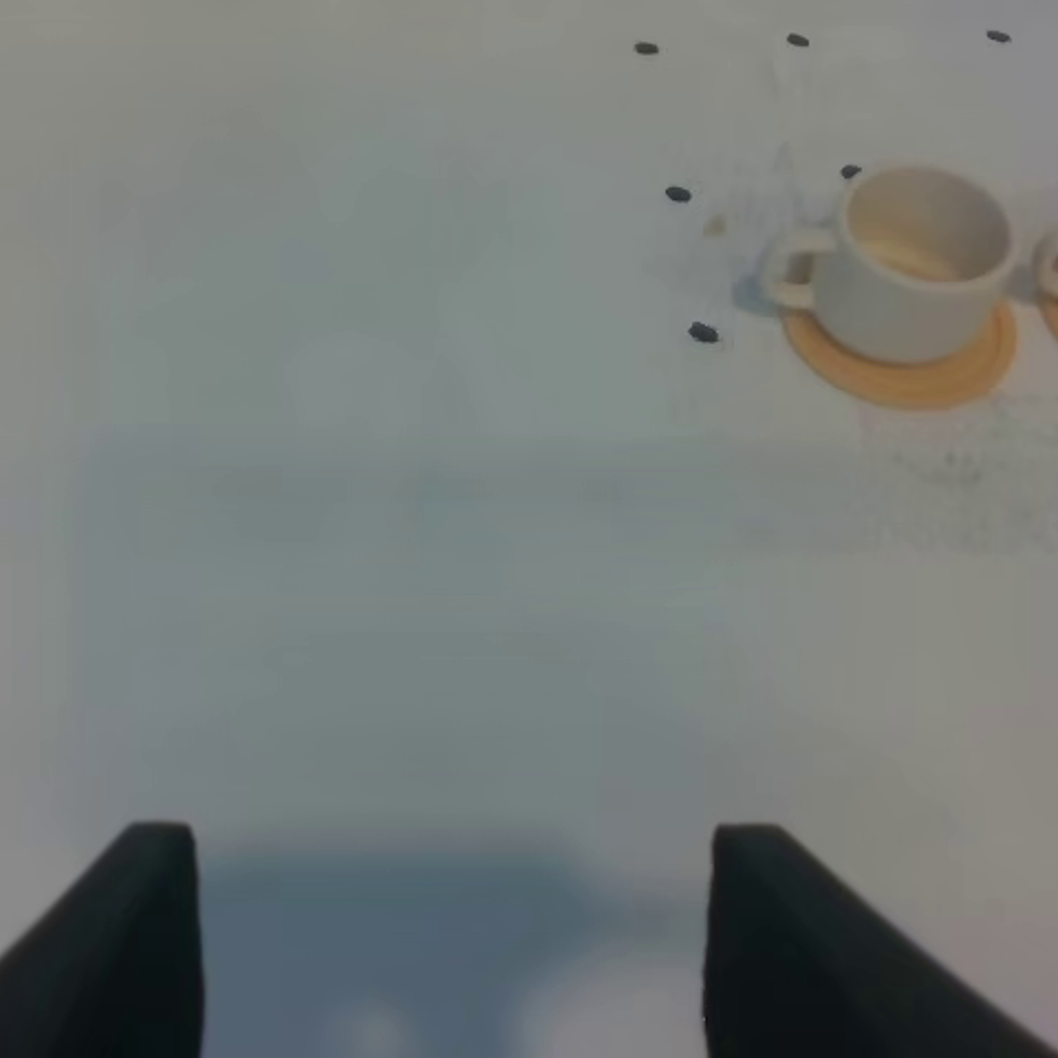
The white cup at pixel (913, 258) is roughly 2.0 in across.
